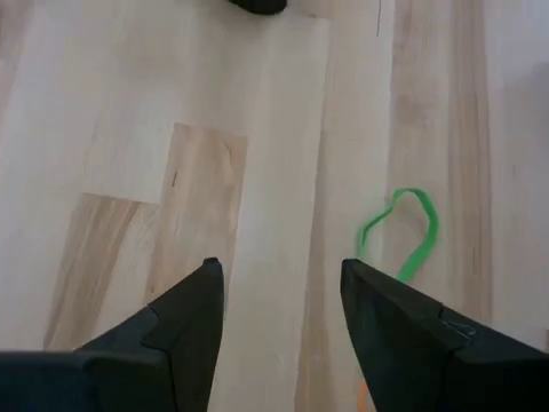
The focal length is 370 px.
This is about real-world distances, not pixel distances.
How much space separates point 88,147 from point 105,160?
0.46 inches

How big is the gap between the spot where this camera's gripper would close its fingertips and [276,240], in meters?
0.101

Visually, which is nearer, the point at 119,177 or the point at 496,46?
the point at 119,177

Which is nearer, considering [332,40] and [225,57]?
[225,57]

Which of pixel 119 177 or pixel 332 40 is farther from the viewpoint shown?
pixel 332 40

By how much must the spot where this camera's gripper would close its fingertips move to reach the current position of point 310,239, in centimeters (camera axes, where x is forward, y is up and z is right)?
(10.7, 0.1, 1.8)

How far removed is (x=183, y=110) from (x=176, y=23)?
0.182 ft

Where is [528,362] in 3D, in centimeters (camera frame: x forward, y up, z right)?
(4.6, -1.9, 3.0)

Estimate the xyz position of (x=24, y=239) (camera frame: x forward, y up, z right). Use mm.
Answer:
(176, -17, -125)

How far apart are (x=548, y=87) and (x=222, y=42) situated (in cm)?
24.4

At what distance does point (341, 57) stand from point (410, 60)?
0.051m

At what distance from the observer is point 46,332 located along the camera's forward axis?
0.562ft

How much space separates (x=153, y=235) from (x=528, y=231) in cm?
24.4

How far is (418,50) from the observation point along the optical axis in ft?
0.862

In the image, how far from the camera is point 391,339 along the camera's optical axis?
78 mm

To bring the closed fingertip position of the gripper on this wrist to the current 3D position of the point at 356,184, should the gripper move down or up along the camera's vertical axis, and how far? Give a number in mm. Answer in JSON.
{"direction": "up", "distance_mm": 33}

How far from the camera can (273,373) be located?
197 mm

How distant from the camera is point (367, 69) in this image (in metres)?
0.249

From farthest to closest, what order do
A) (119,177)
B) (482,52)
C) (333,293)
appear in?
(482,52) → (333,293) → (119,177)

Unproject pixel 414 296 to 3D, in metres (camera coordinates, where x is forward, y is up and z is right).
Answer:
(0.081, -0.019, 0.030)

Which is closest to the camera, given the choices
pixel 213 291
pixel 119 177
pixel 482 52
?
pixel 213 291

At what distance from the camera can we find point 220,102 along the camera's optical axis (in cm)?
21.7

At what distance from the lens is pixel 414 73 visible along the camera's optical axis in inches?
10.17

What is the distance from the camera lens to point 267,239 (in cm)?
21.0

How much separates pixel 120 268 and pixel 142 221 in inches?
1.04

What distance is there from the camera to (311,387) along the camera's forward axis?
202 mm

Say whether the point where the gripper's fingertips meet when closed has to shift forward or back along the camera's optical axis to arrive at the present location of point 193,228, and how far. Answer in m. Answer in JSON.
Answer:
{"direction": "forward", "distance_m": 0.090}
